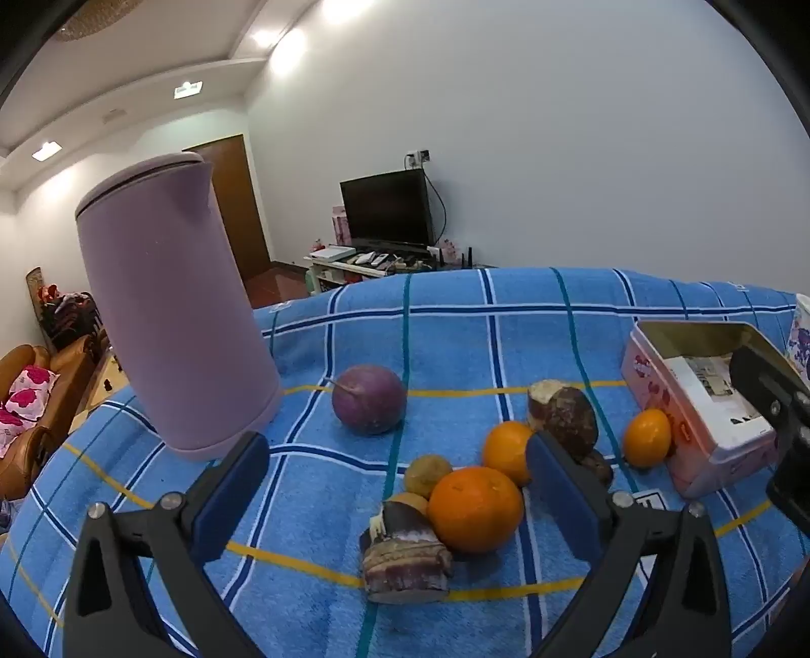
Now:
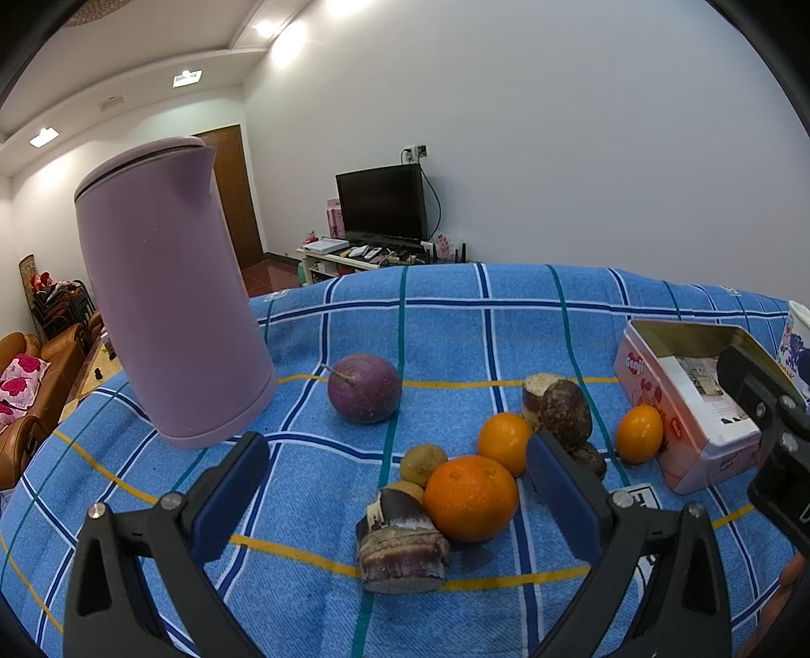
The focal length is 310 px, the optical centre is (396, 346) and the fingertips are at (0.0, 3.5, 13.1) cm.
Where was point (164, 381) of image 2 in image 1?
[172, 394]
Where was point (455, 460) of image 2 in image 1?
[459, 471]
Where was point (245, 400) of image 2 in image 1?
[251, 411]
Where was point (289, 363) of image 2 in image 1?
[295, 373]
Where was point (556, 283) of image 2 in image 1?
[561, 286]
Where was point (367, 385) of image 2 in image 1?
[371, 396]
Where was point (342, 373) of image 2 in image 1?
[346, 385]
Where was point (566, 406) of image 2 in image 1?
[571, 414]
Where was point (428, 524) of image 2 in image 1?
[430, 536]
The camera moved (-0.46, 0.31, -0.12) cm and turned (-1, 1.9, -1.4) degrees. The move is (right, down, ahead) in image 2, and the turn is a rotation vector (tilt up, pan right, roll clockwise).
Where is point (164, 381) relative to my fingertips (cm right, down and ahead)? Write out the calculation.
In image 1: (172, 394)
Lens distortion: too large to triangulate
Depth by eye: about 17.9 cm
Right of the camera: about -16.8 cm
Down from the camera: about 2.5 cm
From the fingertips = (right, down, depth) - fingertips = (-16.8, 2.5, 17.9) - (0.0, 3.5, 13.1) = (-16.8, -1.0, 4.8) cm
Would the fingertips close on that exact spot? no
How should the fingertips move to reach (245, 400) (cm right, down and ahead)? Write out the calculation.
In image 1: (251, 411)
Lens distortion: small
With the camera's turn undone = (251, 411) rotated by (1, -1.9, 1.4) degrees = (237, 403)
Parallax in x = 237 - 245 = -8 px, too small to triangulate
Depth by eye: about 22.6 cm
Right of the camera: about -12.1 cm
Down from the camera: about 4.3 cm
From the fingertips = (right, down, depth) - fingertips = (-12.1, 4.3, 22.6) - (0.0, 3.5, 13.1) = (-12.1, 0.8, 9.5) cm
Would the fingertips close on that exact spot? no
